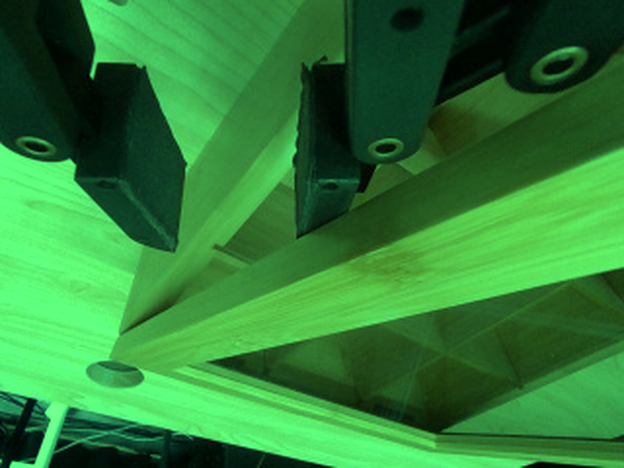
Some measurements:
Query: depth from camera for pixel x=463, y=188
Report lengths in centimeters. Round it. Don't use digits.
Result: Seven centimetres
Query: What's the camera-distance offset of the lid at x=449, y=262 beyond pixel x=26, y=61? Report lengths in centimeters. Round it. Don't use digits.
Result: Three centimetres
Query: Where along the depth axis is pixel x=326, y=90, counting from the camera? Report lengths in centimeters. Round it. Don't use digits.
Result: Eight centimetres
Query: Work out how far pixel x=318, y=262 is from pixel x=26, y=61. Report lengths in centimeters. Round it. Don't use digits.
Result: Six centimetres
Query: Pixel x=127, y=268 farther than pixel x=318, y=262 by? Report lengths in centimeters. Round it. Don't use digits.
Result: Eighteen centimetres
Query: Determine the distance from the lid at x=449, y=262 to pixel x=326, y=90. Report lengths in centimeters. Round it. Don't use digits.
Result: Four centimetres
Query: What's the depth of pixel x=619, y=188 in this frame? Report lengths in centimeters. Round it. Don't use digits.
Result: Six centimetres
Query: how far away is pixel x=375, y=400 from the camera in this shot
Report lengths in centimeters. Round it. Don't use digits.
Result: Twenty-eight centimetres
